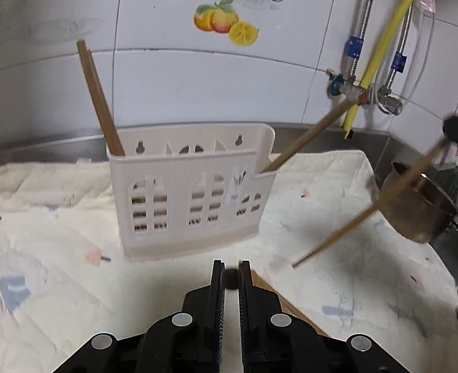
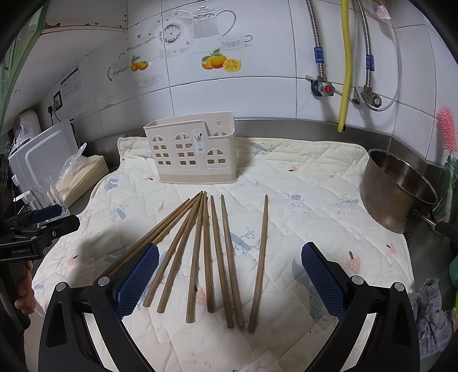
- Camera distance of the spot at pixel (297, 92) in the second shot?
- about 35.3 centimeters
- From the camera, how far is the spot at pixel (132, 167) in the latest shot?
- about 47.2 centimeters
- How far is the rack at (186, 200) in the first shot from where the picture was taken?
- about 26.5 centimeters
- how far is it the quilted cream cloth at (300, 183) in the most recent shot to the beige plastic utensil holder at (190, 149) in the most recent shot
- about 24.0 centimeters
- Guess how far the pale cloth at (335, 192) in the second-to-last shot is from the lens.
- about 49.5 centimeters
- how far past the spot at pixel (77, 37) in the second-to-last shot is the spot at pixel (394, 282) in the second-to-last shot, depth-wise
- about 7.8 centimeters
